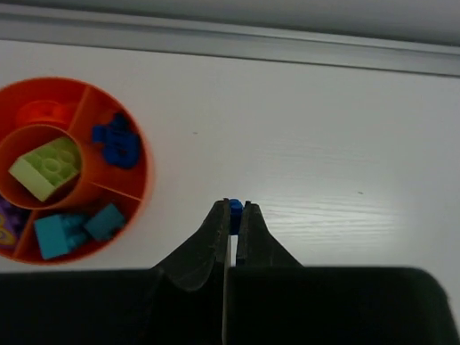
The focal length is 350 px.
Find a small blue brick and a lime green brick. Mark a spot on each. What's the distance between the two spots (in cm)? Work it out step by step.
Small blue brick: pixel (108, 220), depth ≈ 30.6 cm
Lime green brick: pixel (44, 168), depth ≈ 25.1 cm
Difference across the image ≈ 5.1 cm
Depth difference = 30.6 − 25.1 = 5.5 cm
Straight-line distance = √(difference across the image² + depth difference²) = √(5.1² + 5.5²) = 7.5 cm
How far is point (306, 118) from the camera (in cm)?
40.9
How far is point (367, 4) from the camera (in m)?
0.394
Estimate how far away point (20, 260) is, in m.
0.263
